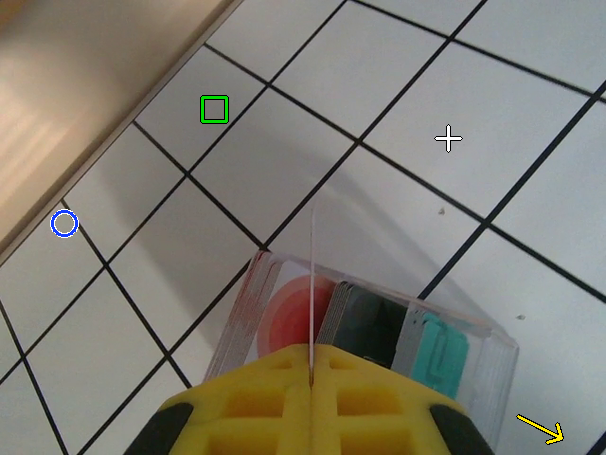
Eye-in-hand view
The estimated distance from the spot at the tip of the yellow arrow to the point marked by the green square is thirty-two centimetres.
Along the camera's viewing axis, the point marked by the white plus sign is twenty-four centimetres out.
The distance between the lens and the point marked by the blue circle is thirty-four centimetres.
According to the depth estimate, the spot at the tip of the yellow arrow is seventeen centimetres from the camera.
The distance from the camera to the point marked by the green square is thirty-two centimetres.
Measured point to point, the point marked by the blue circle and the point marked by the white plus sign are thirty-three centimetres apart.
